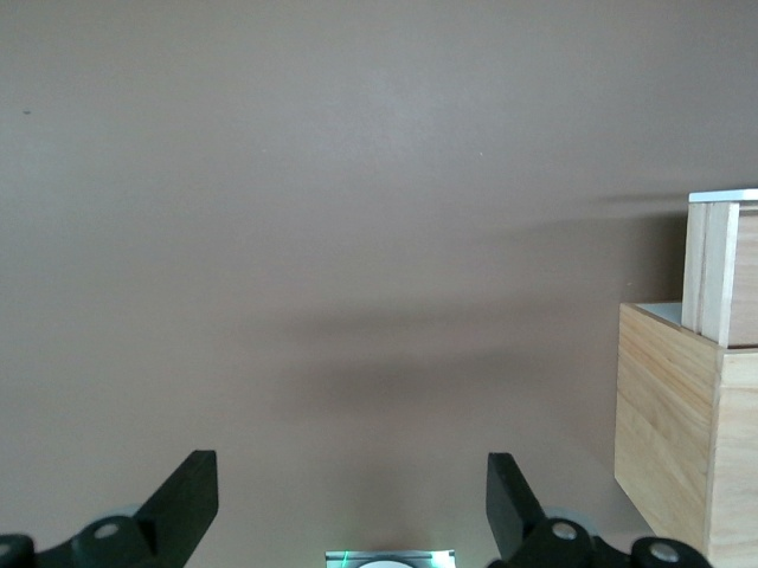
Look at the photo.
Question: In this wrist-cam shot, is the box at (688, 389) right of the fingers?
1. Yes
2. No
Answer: 1.

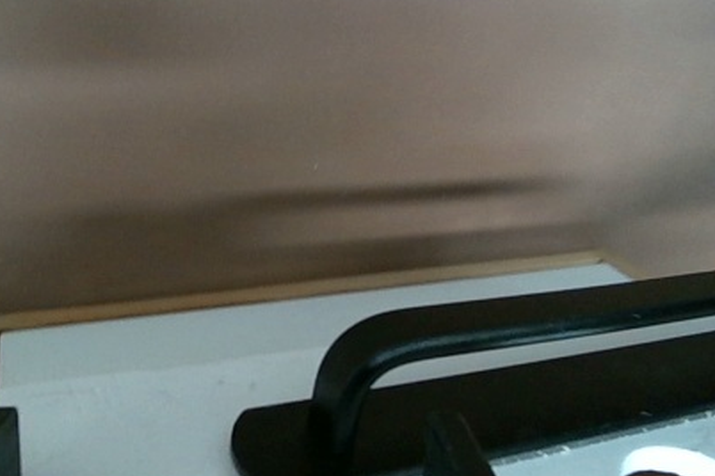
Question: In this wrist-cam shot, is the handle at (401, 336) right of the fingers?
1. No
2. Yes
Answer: 2.

